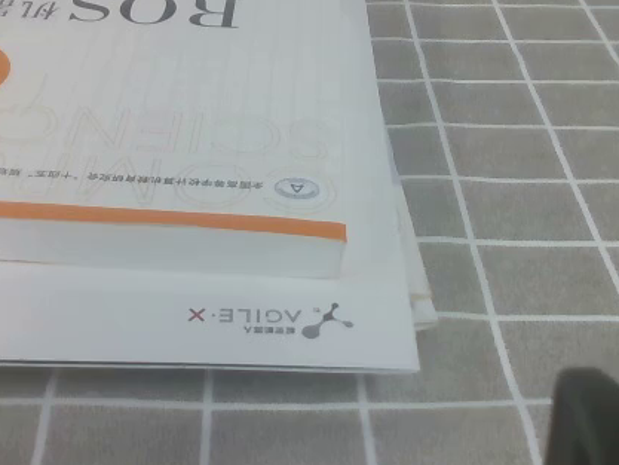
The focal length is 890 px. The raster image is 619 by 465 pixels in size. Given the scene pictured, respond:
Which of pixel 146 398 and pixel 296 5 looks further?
pixel 296 5

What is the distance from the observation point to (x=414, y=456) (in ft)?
0.861

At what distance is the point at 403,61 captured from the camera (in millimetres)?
442

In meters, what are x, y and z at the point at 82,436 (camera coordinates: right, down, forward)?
(-0.067, 0.060, 0.262)

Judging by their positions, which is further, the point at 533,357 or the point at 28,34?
the point at 28,34

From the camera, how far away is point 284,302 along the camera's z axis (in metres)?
0.279

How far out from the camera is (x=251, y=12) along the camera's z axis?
38.6cm

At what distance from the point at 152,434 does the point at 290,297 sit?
2.33 inches

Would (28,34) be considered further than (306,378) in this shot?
Yes

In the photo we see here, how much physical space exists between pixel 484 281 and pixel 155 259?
118 mm

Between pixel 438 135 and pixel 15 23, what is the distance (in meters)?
0.183

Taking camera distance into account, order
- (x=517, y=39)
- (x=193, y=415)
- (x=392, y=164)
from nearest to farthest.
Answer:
(x=193, y=415), (x=392, y=164), (x=517, y=39)

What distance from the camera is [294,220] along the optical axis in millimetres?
282

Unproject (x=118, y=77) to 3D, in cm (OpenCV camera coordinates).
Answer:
(-7.2, -5.8, 34.0)

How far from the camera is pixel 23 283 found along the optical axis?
0.280m

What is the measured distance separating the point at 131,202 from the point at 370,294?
0.081 metres

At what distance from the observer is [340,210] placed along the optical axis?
0.946 feet

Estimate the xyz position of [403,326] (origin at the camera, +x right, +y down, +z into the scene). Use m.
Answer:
(0.029, 0.029, 0.274)

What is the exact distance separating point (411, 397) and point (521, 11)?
0.917 ft

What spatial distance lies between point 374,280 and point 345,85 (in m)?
0.097

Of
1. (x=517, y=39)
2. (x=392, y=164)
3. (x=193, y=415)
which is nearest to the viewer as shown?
(x=193, y=415)

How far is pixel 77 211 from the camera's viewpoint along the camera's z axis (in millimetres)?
279

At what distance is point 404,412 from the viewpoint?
0.902ft
